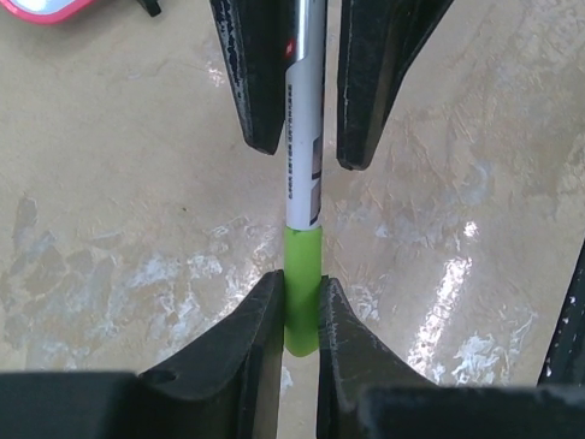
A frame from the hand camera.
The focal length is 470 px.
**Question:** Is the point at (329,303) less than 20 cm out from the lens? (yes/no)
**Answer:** Yes.

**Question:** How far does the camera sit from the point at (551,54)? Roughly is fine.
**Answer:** 33 cm.

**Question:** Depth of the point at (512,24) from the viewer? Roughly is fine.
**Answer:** 34 cm.

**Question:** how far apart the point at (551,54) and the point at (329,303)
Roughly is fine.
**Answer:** 32 cm.

